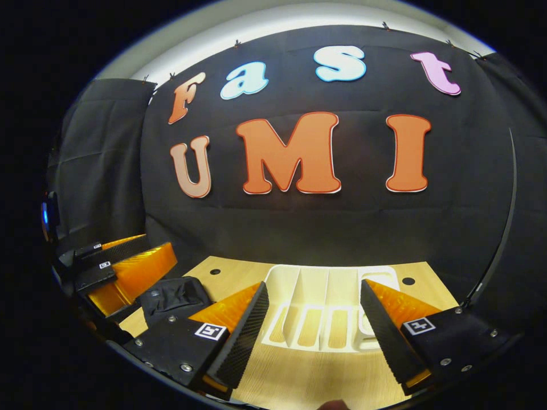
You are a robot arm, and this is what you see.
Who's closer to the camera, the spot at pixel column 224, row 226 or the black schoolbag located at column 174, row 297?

The black schoolbag located at column 174, row 297.

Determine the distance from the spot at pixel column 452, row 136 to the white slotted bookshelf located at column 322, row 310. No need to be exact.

Close to 73 cm.

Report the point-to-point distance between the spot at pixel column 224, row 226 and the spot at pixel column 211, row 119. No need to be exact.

Somewhere around 49 cm.

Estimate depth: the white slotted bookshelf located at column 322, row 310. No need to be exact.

Around 44 cm.

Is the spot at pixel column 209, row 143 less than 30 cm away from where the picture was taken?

no

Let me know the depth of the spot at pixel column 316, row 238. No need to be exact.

I'd say 61 cm.

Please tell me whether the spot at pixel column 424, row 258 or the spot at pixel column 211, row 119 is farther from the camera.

The spot at pixel column 211, row 119 is farther.

